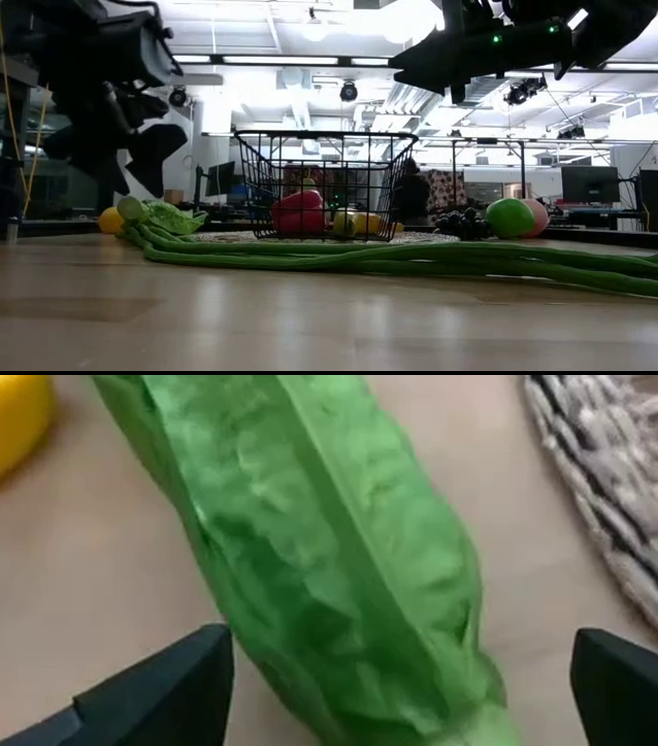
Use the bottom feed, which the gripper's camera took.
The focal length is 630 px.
Q: hey which is further back, the surface at (358,624) or the surface at (208,705)
A: surface at (358,624)
Q: depth of the surface at (282,613)
[inches]
A: 5.1
Q: Give me the depth of the surface at (260,436). [inches]
A: 5.3
Q: Please tell me the depth of the surface at (346,381) as seen from the camera. [inches]
A: 5.6
Q: Please determine whether the surface at (436,557) is closer to the camera than the surface at (510,479). Write 1 for yes and 0 for no.
A: 1
